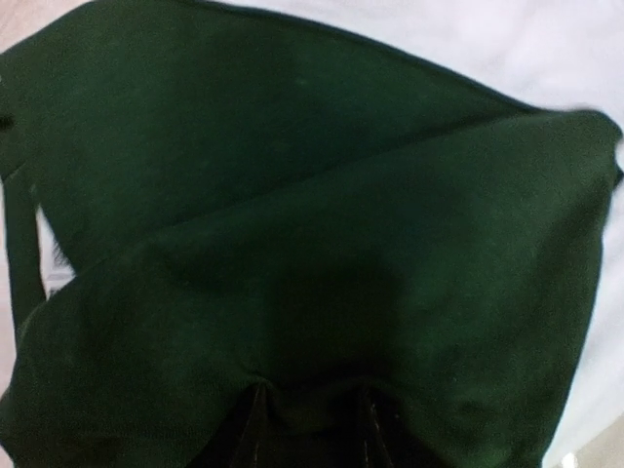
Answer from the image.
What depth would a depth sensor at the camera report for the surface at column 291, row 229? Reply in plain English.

It's roughly 4.3 inches from the lens.

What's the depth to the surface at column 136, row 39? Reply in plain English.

Looks like 4.4 inches.

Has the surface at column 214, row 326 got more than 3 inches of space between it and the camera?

Yes

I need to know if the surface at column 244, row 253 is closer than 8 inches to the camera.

Yes

